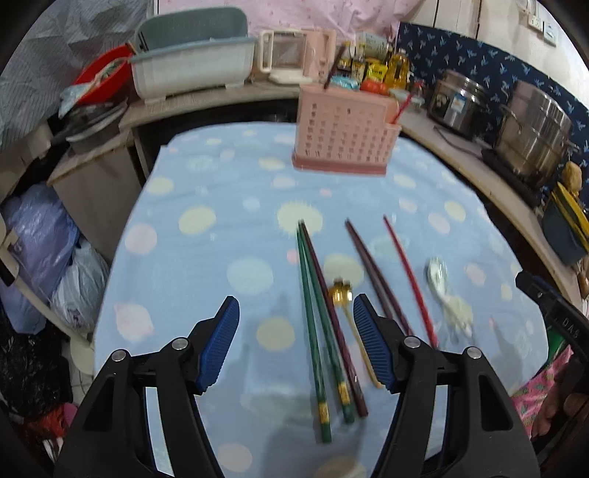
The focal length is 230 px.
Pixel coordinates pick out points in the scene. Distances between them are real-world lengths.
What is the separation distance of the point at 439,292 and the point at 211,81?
30.56 inches

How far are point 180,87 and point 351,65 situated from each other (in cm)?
85.7

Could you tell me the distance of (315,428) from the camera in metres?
0.141

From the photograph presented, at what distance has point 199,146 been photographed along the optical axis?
1.384 feet

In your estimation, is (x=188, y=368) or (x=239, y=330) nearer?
(x=188, y=368)

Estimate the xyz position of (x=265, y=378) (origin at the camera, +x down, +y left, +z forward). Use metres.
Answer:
(0.121, 0.025, 0.169)

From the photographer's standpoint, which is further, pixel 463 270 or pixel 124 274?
pixel 463 270

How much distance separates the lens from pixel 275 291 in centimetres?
22.8

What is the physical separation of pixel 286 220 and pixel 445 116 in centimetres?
85.4

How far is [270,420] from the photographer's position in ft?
0.471

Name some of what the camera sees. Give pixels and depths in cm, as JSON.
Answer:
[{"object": "white ceramic spoon", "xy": [442, 284], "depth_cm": 25.0}, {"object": "blue dotted cloth", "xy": [220, 228], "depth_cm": 27.8}, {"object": "gold spoon", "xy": [342, 293], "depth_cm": 22.5}, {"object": "dark red chopstick", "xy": [332, 308], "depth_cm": 21.7}, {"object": "pink perforated utensil holder", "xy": [343, 136], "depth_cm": 34.7}]

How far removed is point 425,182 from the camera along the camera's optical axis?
417mm

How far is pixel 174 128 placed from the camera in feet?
1.764

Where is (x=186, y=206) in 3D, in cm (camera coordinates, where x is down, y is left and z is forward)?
(-4.7, 15.7, 29.9)

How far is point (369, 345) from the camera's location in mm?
89

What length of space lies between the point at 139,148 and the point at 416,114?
103.0 cm

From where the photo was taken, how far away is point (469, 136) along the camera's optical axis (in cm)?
66.9

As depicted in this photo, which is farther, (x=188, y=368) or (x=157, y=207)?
(x=157, y=207)
